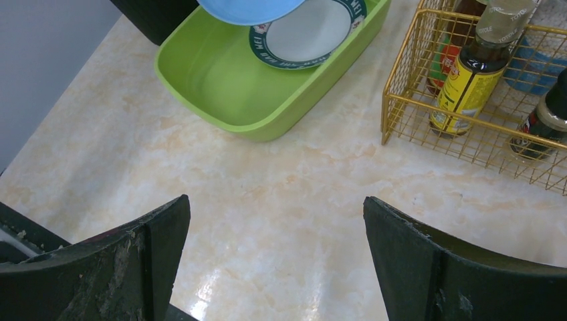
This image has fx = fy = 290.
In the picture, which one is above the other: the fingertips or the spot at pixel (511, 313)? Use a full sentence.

The fingertips appear above the spot at pixel (511, 313) in the picture.

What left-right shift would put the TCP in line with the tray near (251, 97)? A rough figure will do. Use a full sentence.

With respect to the gripper tips, the lateral displacement of the tray near (251, 97) is 0.05 metres left.

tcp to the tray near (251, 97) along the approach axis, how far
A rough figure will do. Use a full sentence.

For the fingertips to be even with the tray near (251, 97), the arm must advance 0.31 metres.

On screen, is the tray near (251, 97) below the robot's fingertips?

No.

